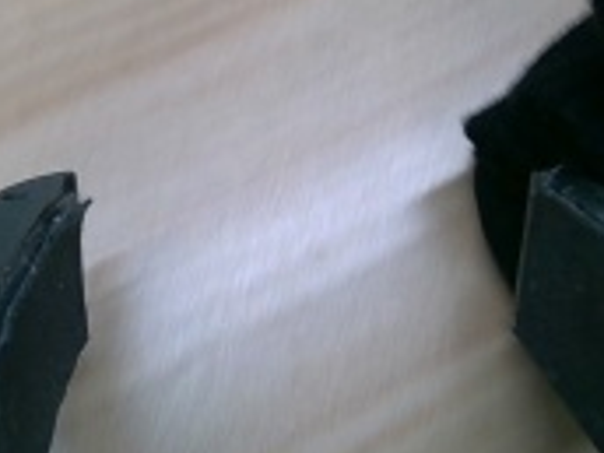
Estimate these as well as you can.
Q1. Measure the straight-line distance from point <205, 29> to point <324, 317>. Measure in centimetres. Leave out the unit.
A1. 5.5

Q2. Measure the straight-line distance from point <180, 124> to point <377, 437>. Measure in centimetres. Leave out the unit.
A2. 5.7

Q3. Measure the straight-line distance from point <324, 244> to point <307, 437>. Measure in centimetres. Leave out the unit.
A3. 2.9

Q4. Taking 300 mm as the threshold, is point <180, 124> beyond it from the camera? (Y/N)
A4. N

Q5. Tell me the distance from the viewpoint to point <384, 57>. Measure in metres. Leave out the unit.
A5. 0.134

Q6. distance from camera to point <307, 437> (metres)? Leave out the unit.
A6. 0.109

